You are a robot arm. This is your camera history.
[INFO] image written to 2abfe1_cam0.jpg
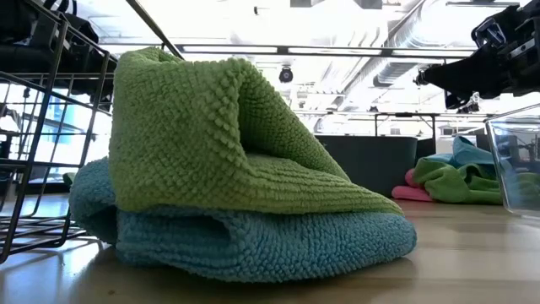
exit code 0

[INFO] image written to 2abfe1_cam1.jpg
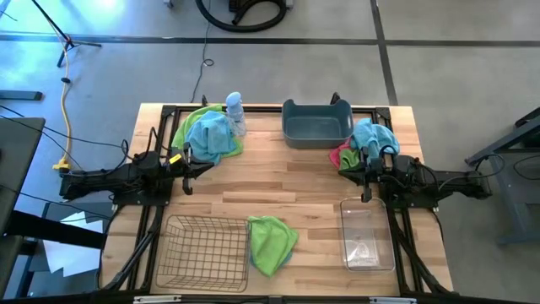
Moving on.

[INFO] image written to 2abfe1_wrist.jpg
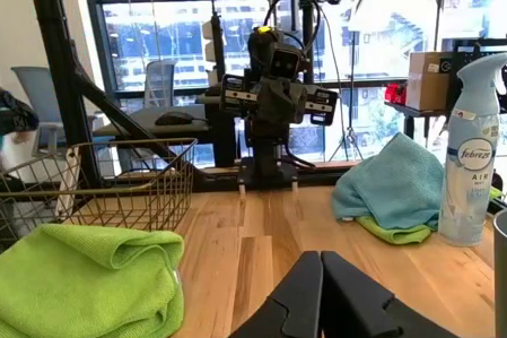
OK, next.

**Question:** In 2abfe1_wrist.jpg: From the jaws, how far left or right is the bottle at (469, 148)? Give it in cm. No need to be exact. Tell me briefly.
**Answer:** It comes to 21 cm right.

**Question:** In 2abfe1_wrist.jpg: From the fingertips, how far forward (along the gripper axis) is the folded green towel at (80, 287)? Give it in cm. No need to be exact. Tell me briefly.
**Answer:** 20 cm or so.

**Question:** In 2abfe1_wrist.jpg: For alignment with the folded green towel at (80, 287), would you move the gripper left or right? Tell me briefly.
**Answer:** My answer: left.

